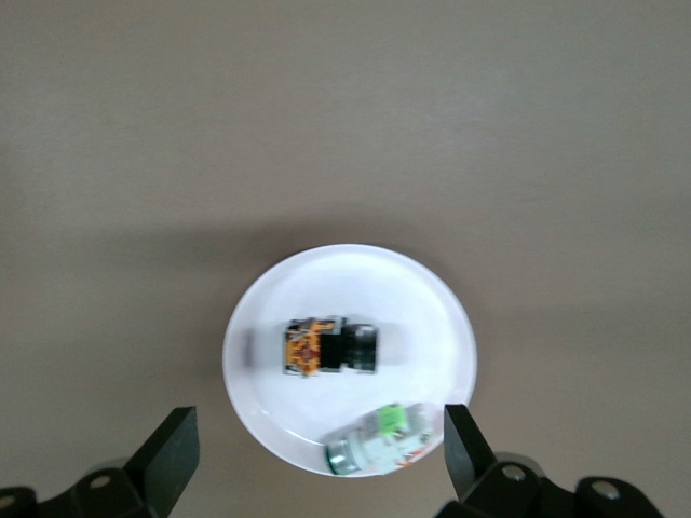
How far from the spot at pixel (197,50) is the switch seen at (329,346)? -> 22.3 cm
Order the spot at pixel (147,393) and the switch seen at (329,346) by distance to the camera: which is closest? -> the switch seen at (329,346)
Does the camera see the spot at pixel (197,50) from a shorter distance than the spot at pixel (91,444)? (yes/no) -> yes
